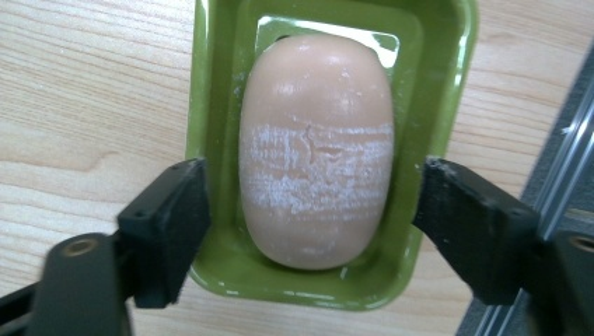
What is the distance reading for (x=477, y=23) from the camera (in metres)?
0.101

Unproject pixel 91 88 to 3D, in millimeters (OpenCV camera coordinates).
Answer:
(-90, -35, 133)

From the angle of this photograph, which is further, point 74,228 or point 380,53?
point 74,228

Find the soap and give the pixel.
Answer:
(315, 150)

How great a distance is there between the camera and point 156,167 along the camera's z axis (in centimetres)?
14.1

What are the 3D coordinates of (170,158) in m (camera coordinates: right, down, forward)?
(-0.058, -0.004, 0.139)

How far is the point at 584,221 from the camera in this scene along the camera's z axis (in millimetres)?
900

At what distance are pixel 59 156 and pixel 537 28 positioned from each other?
221mm

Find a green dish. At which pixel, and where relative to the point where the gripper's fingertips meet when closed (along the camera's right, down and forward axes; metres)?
[210,84], offset (-0.038, -0.035, -0.010)

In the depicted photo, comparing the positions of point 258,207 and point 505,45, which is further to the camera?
point 505,45

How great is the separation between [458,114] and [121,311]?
145mm

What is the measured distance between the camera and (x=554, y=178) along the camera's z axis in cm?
87.7

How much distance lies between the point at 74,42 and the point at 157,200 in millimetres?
104

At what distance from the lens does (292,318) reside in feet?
0.547

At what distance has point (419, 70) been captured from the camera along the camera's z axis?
0.406 feet

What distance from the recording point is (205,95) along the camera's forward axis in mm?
102

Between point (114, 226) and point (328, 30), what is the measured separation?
5.35 inches

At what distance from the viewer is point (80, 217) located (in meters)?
0.148

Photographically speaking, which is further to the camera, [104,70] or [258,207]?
[104,70]
